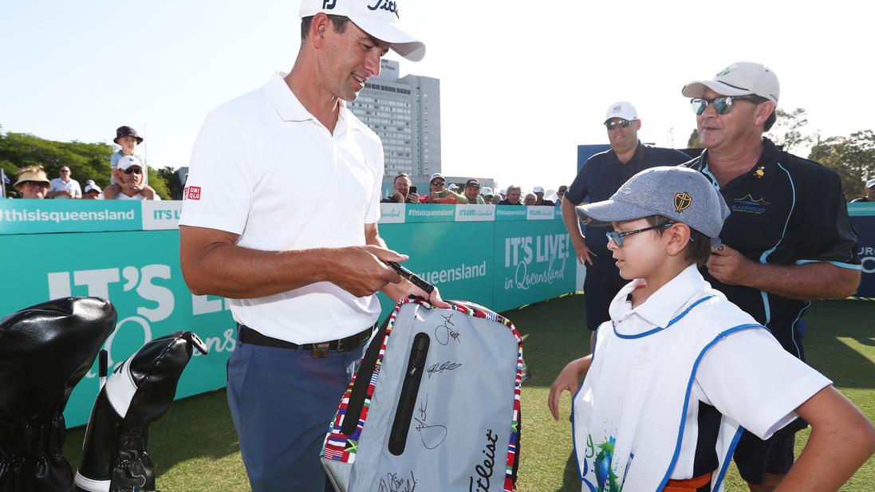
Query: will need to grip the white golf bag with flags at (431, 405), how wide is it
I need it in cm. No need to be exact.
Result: 30 cm
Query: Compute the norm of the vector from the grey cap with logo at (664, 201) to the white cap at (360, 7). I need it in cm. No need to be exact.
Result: 58 cm
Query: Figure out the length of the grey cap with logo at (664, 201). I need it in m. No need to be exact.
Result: 0.24 m
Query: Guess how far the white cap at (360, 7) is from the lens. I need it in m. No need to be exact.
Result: 0.99 m
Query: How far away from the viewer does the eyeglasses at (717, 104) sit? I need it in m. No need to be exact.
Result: 1.32 m
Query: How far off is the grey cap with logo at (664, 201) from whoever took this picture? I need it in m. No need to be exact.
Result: 0.98 m
